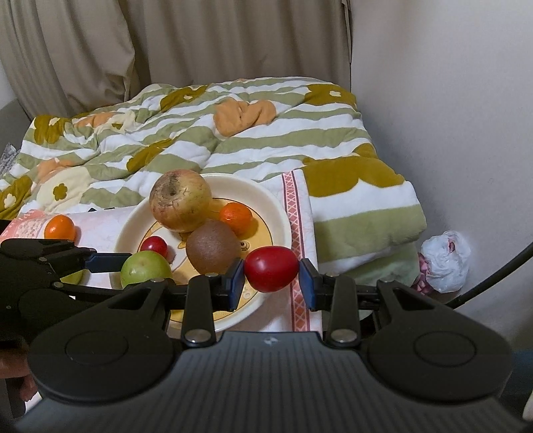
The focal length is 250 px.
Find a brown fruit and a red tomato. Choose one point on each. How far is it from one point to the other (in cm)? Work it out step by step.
Brown fruit: at (212, 247), depth: about 22.1 cm
Red tomato: at (270, 268), depth: about 13.0 cm
Gap across the image: about 5.3 cm
Depth gap = 22.1 - 13.0 = 9.1 cm
Total distance = sqrt(gap across the image^2 + depth gap^2) = sqrt(5.3^2 + 9.1^2) = 10.5 cm
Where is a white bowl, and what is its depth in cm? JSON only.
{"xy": [228, 187], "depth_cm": 30.4}
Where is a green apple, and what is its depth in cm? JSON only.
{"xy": [145, 265], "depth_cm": 19.9}
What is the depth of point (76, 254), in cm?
16.1
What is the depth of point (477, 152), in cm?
40.8
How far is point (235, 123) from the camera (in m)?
0.783
